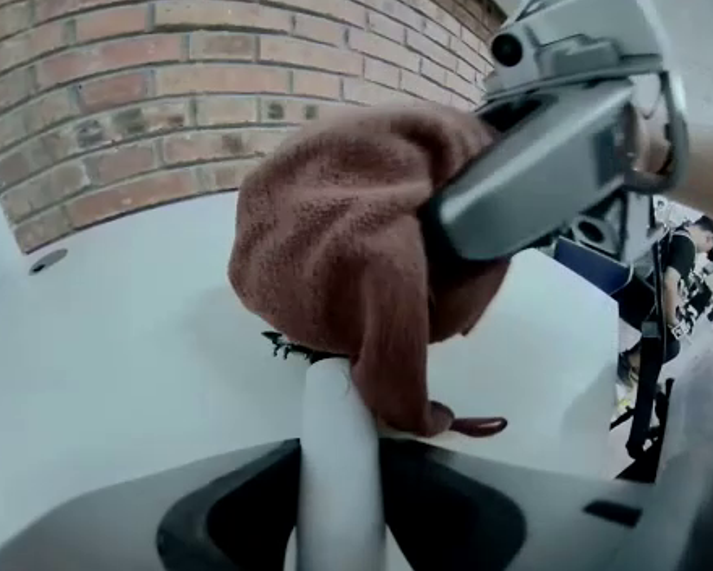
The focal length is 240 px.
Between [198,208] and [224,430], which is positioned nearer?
[224,430]

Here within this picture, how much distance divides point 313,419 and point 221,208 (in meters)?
0.39

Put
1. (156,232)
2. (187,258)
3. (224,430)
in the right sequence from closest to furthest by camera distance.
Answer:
(224,430), (187,258), (156,232)

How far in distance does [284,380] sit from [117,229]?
0.39 m

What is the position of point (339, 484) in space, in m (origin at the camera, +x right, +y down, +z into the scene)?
(-0.005, 0.062, 0.063)

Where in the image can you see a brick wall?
(175,62)

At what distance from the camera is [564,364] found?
0.587 feet

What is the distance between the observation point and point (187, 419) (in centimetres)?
10.5

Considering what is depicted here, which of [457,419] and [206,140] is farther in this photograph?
[206,140]

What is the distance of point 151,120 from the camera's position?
290 mm

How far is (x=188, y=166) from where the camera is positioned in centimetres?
36.7

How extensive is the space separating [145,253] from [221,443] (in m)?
0.26

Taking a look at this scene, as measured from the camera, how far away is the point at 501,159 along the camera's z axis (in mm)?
78

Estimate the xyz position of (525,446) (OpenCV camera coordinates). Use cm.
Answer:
(10.8, 9.7, 11.7)

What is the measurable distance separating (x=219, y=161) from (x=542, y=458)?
57.9 cm

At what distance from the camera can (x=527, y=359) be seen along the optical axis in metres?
0.18

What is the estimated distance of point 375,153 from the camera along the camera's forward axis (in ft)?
0.26

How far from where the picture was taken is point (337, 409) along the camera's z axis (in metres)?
0.08
